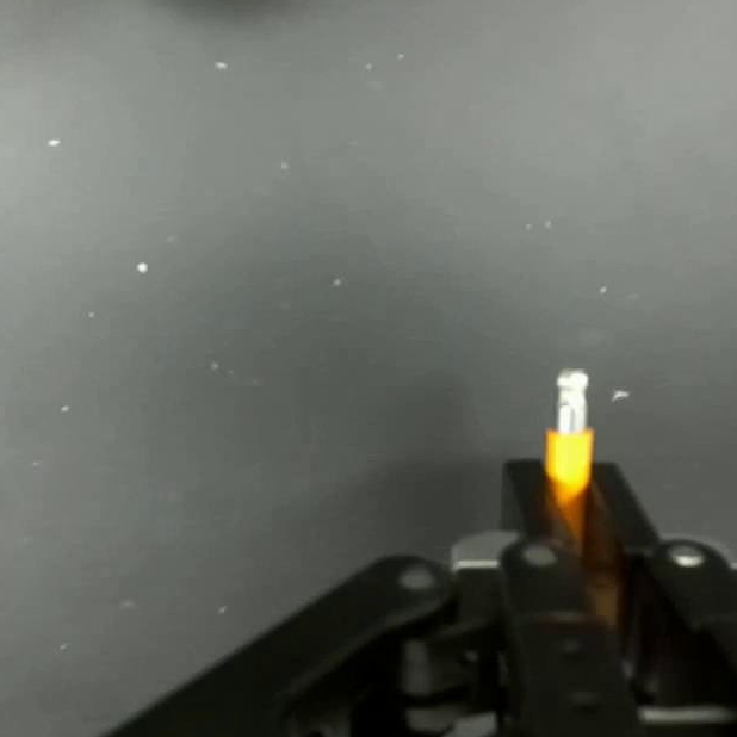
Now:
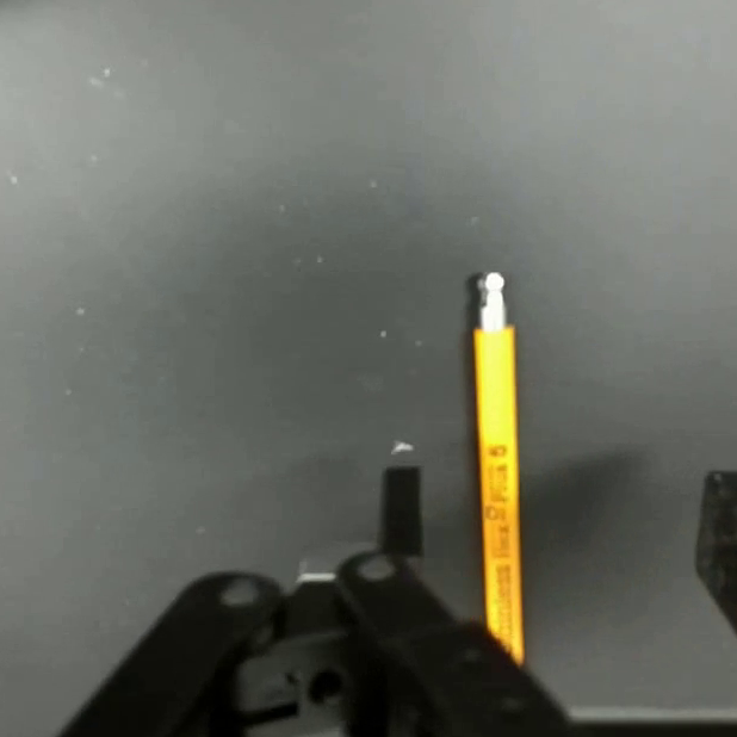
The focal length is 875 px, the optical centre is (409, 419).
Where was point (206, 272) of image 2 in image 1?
[450, 244]
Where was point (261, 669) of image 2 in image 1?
on the gripper
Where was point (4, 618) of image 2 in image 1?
[257, 580]
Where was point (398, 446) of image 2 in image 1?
[618, 399]
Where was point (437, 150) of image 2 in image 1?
[653, 125]
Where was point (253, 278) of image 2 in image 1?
[491, 248]
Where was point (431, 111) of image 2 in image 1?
[648, 90]
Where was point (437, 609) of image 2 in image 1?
on the gripper
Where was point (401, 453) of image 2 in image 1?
[620, 406]
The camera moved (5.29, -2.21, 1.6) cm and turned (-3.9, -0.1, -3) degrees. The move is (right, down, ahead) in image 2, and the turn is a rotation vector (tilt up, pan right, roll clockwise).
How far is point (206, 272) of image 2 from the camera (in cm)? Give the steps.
Same point in image 1: (450, 244)
Lens distortion: small
Without the rotation = (450, 244) rotated by (3.9, 0.1, 3) degrees = (463, 184)
Disparity in x = 463 - 206 = 257 px
Pixels from centre = 463 - 409 = 54 px
Depth = (focal length * move right - pixels from centre * move ahead) / disparity = (875 * 5.29 - 54 * 1.6) / 257 = (4628.75 - 86.4) / 257 = 4542.35 / 257 = 17.7 cm
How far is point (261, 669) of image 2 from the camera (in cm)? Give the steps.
Same point in image 1: it moves with the camera, so can't triangulate
Estimated depth ≈ 11.2 cm
